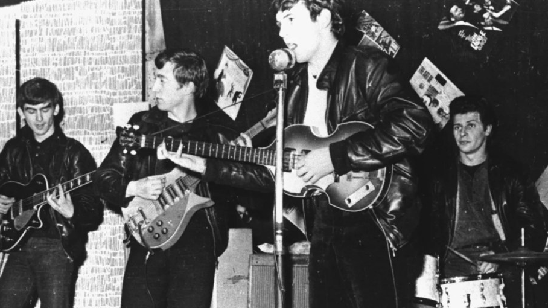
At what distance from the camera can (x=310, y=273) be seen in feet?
11.8

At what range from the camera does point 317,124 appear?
3.95 metres

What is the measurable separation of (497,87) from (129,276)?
250cm

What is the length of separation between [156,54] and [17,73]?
89 centimetres

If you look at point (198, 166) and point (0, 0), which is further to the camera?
point (0, 0)

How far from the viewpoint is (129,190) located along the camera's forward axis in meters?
4.36

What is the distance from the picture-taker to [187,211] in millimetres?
4279

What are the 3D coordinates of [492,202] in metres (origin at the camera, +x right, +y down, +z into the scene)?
(1.33, 0.30, 4.69)

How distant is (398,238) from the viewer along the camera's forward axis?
368 centimetres

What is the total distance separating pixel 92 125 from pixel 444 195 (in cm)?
221

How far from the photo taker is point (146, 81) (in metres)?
4.73

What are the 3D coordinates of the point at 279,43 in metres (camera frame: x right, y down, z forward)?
(0.04, -0.69, 4.80)

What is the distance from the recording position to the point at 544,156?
15.8ft

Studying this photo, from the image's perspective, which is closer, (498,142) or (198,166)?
(198,166)

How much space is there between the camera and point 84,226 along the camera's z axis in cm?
463

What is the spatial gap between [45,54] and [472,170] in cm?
276

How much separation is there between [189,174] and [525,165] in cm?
208

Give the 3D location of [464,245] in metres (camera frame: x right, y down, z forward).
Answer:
(1.16, 0.56, 4.70)

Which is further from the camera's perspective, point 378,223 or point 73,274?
point 73,274

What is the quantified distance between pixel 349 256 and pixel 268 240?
1212 mm

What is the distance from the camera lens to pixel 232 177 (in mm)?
4093
